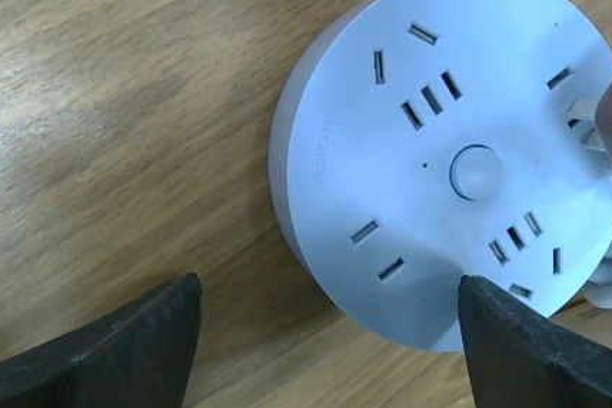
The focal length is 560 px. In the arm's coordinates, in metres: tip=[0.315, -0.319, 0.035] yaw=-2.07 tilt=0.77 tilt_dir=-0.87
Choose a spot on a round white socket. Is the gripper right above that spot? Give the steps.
Round white socket: pixel (429, 166)
Going straight down, the gripper lands at: (327, 286)
Gap right in the picture ≈ 0.024 m
Gap up in the picture ≈ 0.033 m
Picture right, in the arm's axes = (cos(yaw), sin(yaw)) = (cos(-2.07), sin(-2.07)) = (-0.479, -0.878)
Picture up, in the arm's axes = (-sin(yaw), cos(yaw)) = (0.878, -0.479)
Move = gap right · picture right + gap up · picture up = 0.024 · (-0.479, -0.878) + 0.033 · (0.878, -0.479) = (0.017, -0.037) m
New position = tip + move = (0.315, -0.319) + (0.017, -0.037) = (0.332, -0.356) m
Distance to move = √(0.017² + (-0.037)²) = 0.041 m
Lined up (within 0.02 m)? 0.041 ≥ 0.02, so no
